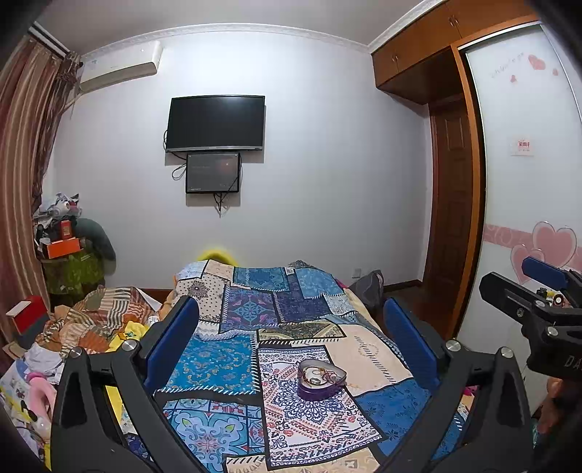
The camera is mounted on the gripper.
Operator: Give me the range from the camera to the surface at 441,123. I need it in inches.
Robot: 65.6
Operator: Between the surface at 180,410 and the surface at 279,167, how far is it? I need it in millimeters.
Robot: 1584
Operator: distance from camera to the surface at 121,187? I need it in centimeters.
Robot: 134.0
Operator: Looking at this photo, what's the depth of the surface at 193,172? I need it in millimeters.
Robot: 1410
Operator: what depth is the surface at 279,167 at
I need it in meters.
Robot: 1.622
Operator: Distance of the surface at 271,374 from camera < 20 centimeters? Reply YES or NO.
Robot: NO.
